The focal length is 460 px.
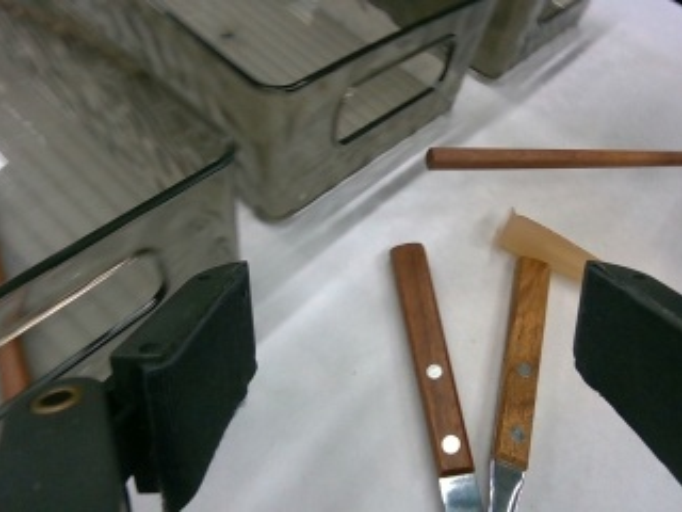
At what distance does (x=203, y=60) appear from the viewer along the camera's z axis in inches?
6.76

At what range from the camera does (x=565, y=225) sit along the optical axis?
0.24 meters

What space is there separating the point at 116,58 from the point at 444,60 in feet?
0.49

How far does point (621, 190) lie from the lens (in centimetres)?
26.4

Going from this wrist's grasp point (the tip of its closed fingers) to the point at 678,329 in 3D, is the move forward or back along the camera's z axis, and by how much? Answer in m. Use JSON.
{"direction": "back", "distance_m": 0.044}

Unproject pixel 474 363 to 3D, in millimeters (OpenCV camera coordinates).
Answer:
(57, 46, 193)

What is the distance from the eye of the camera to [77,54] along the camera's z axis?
0.612 ft

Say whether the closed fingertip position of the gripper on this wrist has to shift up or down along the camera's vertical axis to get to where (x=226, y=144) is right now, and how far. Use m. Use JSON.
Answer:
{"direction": "up", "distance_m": 0.041}

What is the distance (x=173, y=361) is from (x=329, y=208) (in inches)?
6.63

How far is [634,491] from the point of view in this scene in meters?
0.17

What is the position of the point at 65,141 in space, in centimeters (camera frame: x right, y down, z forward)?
(-13.0, -5.4, 23.0)

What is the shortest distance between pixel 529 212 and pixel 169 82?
0.619 ft

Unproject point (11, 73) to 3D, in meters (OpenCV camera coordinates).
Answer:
(-0.167, -0.093, 0.250)

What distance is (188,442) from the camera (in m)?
0.07

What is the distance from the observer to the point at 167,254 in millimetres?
144

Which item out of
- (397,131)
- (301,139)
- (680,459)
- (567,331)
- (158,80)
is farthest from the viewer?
(397,131)

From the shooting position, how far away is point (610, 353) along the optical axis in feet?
0.28

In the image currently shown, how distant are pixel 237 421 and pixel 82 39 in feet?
0.49

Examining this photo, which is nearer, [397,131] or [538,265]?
[538,265]

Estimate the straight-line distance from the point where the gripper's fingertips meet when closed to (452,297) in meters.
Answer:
0.10

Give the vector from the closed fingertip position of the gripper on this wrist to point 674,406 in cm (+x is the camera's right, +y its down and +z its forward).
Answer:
(3.5, 1.7, -4.2)

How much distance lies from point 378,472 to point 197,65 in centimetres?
16.5

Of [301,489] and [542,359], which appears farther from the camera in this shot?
[542,359]

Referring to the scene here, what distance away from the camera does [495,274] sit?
8.67 inches

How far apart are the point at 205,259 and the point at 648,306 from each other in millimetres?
134

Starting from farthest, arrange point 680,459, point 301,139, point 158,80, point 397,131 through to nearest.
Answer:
point 397,131
point 301,139
point 158,80
point 680,459
